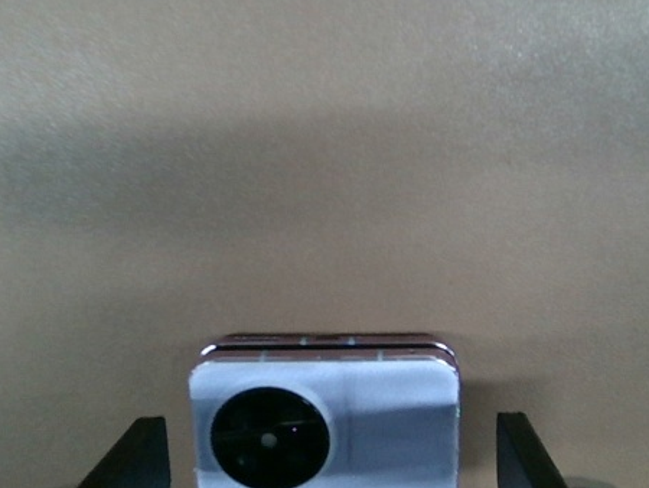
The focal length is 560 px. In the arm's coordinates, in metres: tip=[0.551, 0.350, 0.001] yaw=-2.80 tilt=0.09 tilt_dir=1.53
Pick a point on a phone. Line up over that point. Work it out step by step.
Phone: pixel (326, 448)
Going straight down, the gripper lands at: (333, 423)
Gap right in the picture ≈ -0.001 m
Gap up in the picture ≈ 0.001 m
Picture right, in the arm's axes = (cos(yaw), sin(yaw)) = (cos(-2.80), sin(-2.80)) = (-0.942, -0.335)
Picture up, in the arm's axes = (-sin(yaw), cos(yaw)) = (0.335, -0.942)
Move = gap right * picture right + gap up * picture up = -0.001 * (-0.942, -0.335) + 0.001 * (0.335, -0.942) = (0.001, -0.001) m
Goal = tip + move = (0.551, 0.350) + (0.001, -0.001) = (0.552, 0.349) m
Distance to move = sqrt(0.001^2 + (-0.001)^2) = 0.001 m
Already lined up (within 0.02 m)? 0.001 < 0.02, so yes
